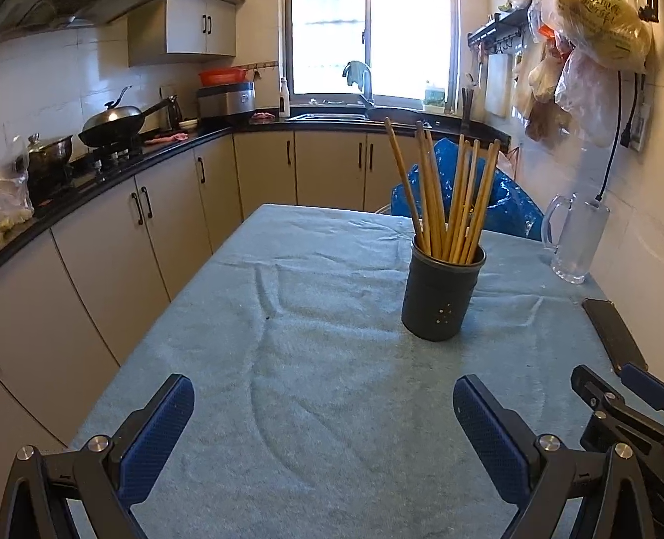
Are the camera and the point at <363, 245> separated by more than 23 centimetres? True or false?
true

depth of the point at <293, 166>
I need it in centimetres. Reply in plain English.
The distance from the camera to the point at <293, 166> is 154.0 centimetres.

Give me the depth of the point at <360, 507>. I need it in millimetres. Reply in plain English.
From the viewpoint of this photo, the point at <360, 507> is 178 millimetres away.

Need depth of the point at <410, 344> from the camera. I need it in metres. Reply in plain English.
Relative to the camera, the point at <410, 344> sits at a depth of 0.321 metres.

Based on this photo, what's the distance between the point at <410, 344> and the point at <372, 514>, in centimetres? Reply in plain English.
A straight line from the point at <410, 344> to the point at <372, 514> would be 18.7 centimetres long.

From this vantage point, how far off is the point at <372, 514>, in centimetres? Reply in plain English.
From the viewpoint of this photo, the point at <372, 514> is 17.3 centimetres away.

